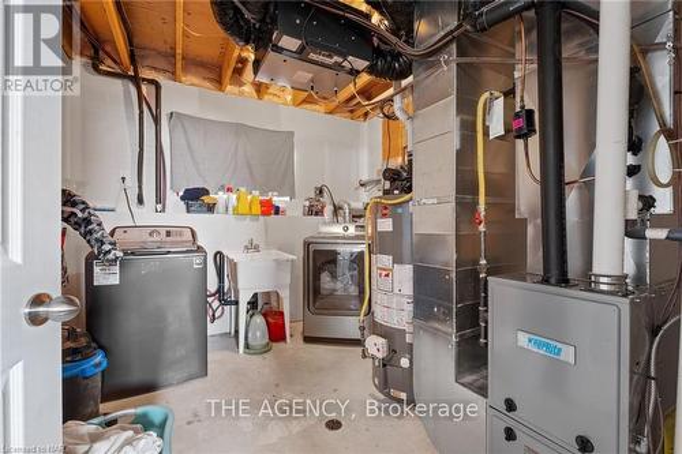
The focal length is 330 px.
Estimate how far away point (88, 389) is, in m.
1.646
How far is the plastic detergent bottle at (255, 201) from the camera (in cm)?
347.1
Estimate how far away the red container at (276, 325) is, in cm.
315.2
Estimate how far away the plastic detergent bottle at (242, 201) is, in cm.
339.6
